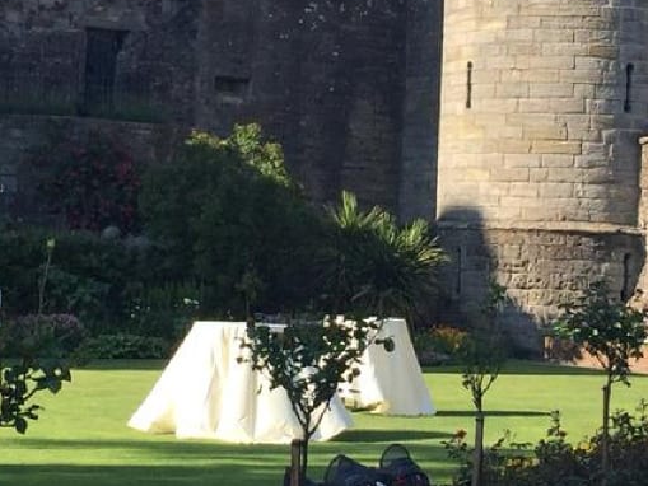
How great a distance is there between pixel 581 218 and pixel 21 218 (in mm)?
7204

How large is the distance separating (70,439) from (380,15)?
18034mm

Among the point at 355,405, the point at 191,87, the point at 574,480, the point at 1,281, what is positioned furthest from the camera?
the point at 191,87

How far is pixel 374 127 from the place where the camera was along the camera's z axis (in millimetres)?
30667

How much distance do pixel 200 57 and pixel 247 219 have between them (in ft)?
18.7

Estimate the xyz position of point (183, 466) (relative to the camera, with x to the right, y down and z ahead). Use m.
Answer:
(-0.76, 1.22, 11.80)

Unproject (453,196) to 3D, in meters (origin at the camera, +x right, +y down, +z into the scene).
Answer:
(1.55, -0.55, 25.93)

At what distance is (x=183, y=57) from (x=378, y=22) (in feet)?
9.18

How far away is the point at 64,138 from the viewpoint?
27.8m

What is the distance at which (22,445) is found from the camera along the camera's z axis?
12.5 meters

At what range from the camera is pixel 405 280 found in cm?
2513

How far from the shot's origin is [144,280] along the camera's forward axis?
82.7 feet

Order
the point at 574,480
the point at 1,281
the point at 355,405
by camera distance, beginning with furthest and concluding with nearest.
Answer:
the point at 1,281, the point at 355,405, the point at 574,480

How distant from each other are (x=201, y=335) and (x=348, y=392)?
162 cm

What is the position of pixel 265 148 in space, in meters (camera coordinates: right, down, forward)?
(-0.68, -1.11, 25.46)

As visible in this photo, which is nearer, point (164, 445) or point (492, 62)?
point (164, 445)

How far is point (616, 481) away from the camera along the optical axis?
988 cm

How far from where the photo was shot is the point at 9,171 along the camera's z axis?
27601mm

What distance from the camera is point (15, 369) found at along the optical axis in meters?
5.88

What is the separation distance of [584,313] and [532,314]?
13569 millimetres

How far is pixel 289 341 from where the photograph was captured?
311 inches

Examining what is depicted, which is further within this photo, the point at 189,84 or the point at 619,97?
the point at 189,84

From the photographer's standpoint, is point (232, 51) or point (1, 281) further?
point (232, 51)
